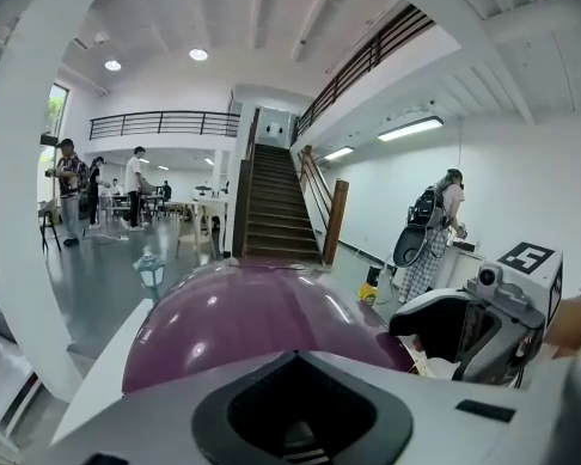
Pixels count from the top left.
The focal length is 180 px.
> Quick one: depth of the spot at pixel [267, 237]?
9.5ft.
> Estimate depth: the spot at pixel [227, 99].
18.2ft or so.
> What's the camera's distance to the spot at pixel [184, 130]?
Somewhere near 17.3ft.
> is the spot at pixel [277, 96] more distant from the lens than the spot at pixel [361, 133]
Yes.
